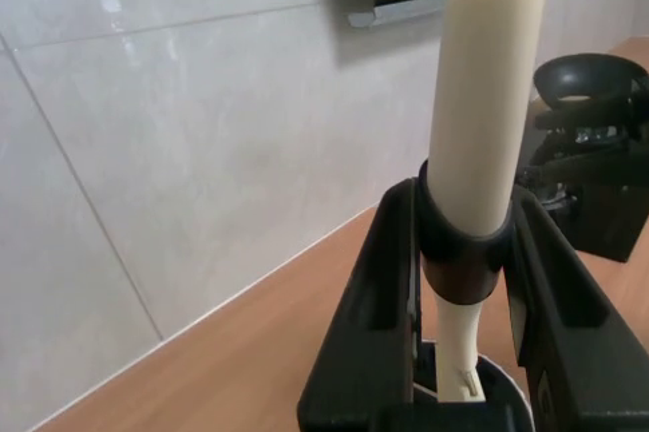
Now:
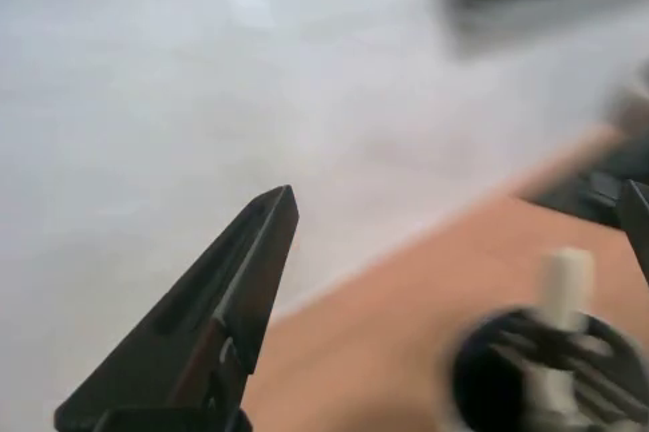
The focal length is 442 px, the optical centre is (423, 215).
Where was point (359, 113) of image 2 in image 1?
[229, 123]
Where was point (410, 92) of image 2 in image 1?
[288, 100]
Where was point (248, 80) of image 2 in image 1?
[79, 88]
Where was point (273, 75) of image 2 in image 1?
[115, 82]
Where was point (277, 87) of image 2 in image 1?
[121, 96]
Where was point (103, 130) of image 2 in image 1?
out of view
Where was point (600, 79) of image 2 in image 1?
hidden
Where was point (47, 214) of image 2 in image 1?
out of view
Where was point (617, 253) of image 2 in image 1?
hidden
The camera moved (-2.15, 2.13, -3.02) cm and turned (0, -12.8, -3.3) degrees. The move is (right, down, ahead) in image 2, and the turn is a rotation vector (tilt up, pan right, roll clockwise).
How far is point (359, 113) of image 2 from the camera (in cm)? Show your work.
In image 1: (229, 123)
Lens distortion: small
Without the rotation = (229, 123) rotated by (0, 12.8, 3.3) degrees = (343, 122)
Parallax in x = 343 - 359 = -16 px
Pixels from centre = 343 - 423 = -80 px
Depth = (focal length × move right - pixels from centre × move ahead) / parallax = (442 × (-2.15) - (-80) × (-3.02)) / (-16) = (-950.3 - 241.6) / (-16) = -1191.9 / (-16) = 74.5 cm
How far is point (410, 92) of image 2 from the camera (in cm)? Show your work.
In image 1: (288, 100)
Lens distortion: small
Without the rotation = (288, 100) rotated by (0, 12.8, 3.3) degrees = (397, 100)
Parallax in x = 397 - 410 = -13 px
Pixels from centre = 397 - 423 = -26 px
Depth = (focal length × move right - pixels from centre × move ahead) / parallax = (442 × (-2.15) - (-26) × (-3.02)) / (-13) = (-950.3 - 78.52) / (-13) = -1028.82 / (-13) = 79.1 cm
